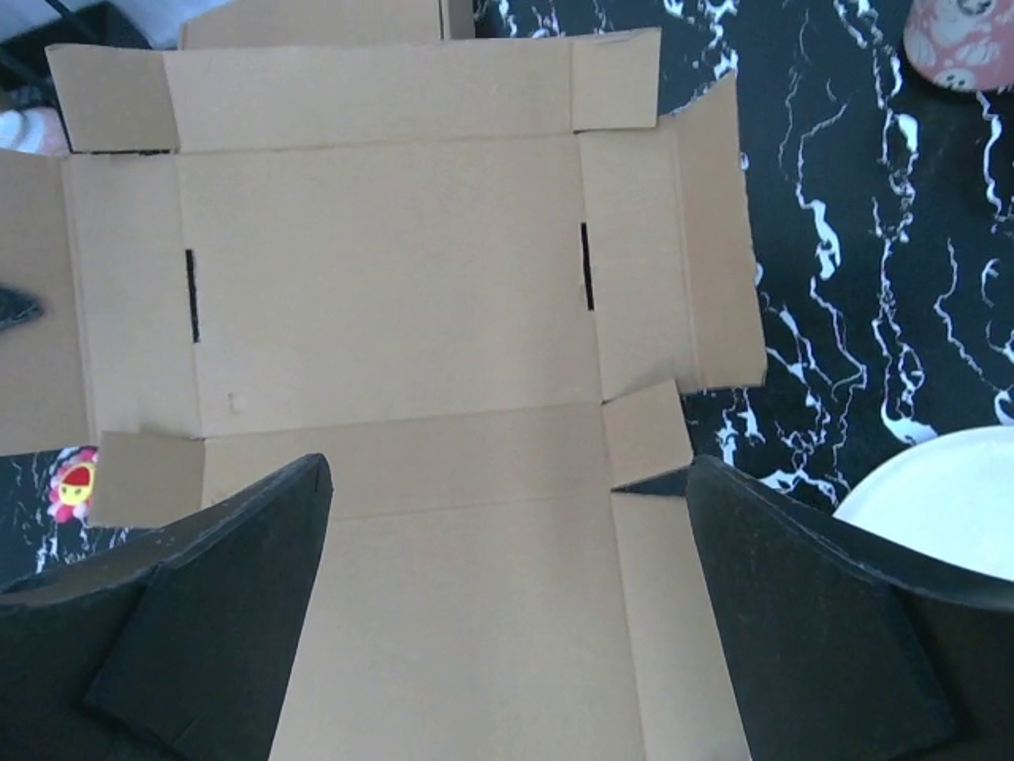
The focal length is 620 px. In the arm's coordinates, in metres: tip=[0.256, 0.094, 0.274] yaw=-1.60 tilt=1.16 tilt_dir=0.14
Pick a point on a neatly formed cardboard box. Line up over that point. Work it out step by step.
Neatly formed cardboard box: at (357, 276)
Spot straight below the gripper: (660, 517)
Offset right in the picture ≈ -0.167 m
Offset up in the picture ≈ 0.149 m
Picture right, in the arm's axes = (cos(yaw), sin(yaw)) = (cos(-1.60), sin(-1.60)) = (-0.029, -1.000)
Picture up, in the arm's axes = (-sin(yaw), cos(yaw)) = (1.000, -0.029)
Move = offset right × picture right + offset up × picture up = -0.167 × (-0.029, -1.000) + 0.149 × (1.000, -0.029) = (0.154, 0.163) m
New position = tip + move = (0.256, 0.094) + (0.154, 0.163) = (0.410, 0.257) m
Length of the move = √(0.154² + 0.163²) = 0.224 m
Lined up before the move (within 0.02 m)? 0.224 ≥ 0.02, so no
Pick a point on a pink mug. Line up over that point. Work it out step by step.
Pink mug: at (959, 40)
Spot straight below the gripper: (660, 517)
Offset right in the picture ≈ 0.186 m
Offset up in the picture ≈ 0.253 m
Picture right, in the arm's axes = (cos(yaw), sin(yaw)) = (cos(-1.60), sin(-1.60)) = (-0.029, -1.000)
Picture up, in the arm's axes = (-sin(yaw), cos(yaw)) = (1.000, -0.029)
Move = offset right × picture right + offset up × picture up = 0.186 × (-0.029, -1.000) + 0.253 × (1.000, -0.029) = (0.248, -0.193) m
New position = tip + move = (0.256, 0.094) + (0.248, -0.193) = (0.504, -0.099) m
Length of the move = √(0.248² + (-0.193)²) = 0.314 m
Lined up before the move (within 0.02 m)? 0.314 ≥ 0.02, so no
